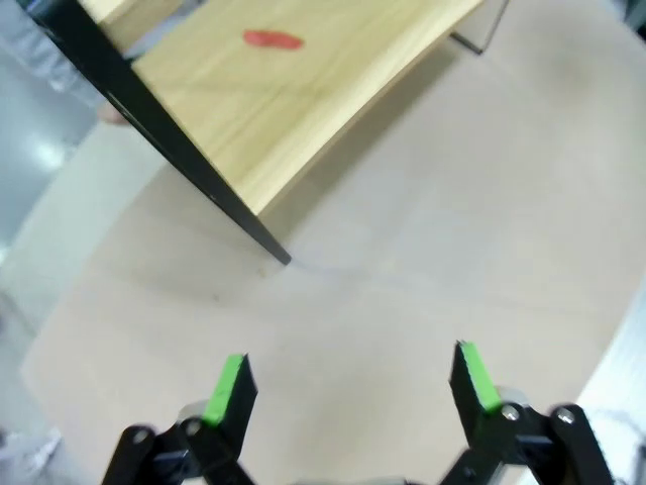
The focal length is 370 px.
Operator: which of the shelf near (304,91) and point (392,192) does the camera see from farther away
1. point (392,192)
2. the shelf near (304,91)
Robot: 1
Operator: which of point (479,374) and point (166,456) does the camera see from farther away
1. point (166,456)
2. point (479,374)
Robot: 2
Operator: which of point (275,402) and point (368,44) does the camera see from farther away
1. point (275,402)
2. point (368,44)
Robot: 1
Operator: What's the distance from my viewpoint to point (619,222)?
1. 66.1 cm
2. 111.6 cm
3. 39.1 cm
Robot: 3
